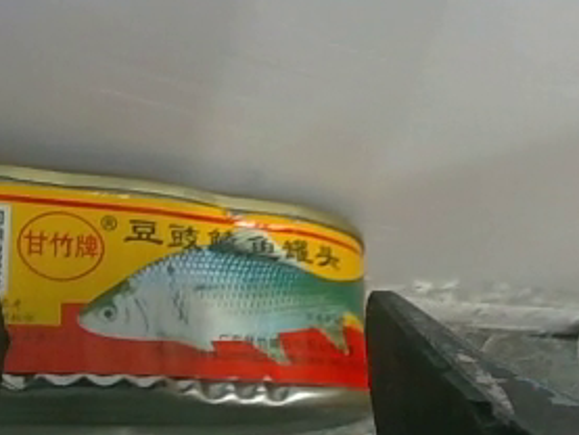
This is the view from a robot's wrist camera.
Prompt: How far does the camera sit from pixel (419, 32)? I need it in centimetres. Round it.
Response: around 15 cm

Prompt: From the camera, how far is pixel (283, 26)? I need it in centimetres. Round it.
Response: around 14 cm

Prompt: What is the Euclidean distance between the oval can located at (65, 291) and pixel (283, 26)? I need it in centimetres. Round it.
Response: around 7 cm

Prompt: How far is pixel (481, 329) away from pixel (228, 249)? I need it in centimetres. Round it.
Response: around 16 cm

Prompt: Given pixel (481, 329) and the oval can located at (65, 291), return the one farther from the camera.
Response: pixel (481, 329)

